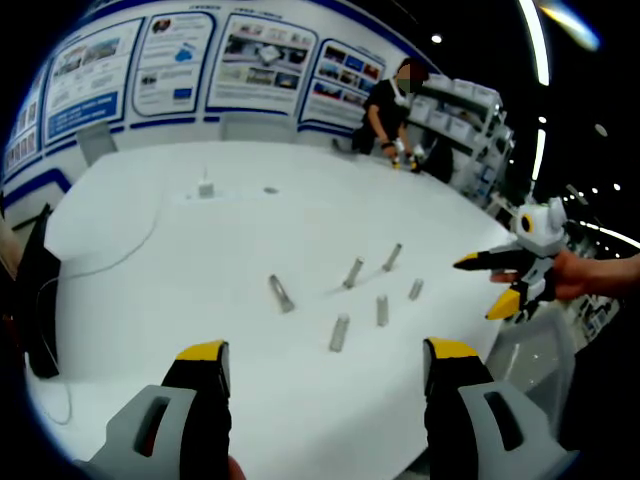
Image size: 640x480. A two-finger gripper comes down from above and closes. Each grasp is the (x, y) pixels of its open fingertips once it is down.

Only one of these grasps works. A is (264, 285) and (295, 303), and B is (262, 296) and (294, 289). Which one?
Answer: B

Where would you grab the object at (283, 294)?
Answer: [[267, 296], [289, 287]]

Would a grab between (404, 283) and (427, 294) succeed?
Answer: Yes

